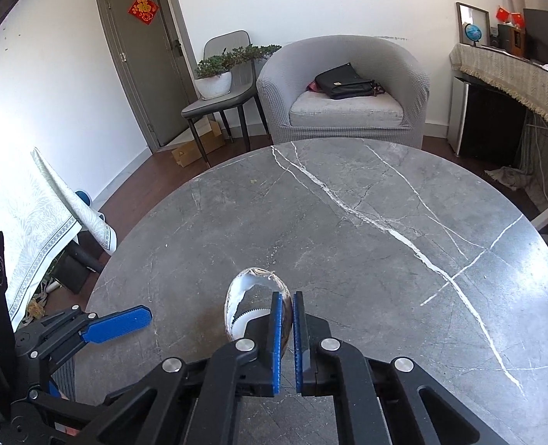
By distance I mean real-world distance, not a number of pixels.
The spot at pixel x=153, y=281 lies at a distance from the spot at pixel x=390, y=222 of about 0.22 meters.
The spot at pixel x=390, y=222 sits 0.19 meters from the camera.
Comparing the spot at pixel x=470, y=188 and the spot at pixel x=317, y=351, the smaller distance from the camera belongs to the spot at pixel x=317, y=351.
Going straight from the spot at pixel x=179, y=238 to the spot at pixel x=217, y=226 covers 0.04 meters.
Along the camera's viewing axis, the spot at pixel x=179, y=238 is 0.23 meters out.
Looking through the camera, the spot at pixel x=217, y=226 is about 0.23 meters away.
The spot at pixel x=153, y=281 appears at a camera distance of 0.20 meters.
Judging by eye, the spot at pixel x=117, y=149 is 1.77 meters from the camera.
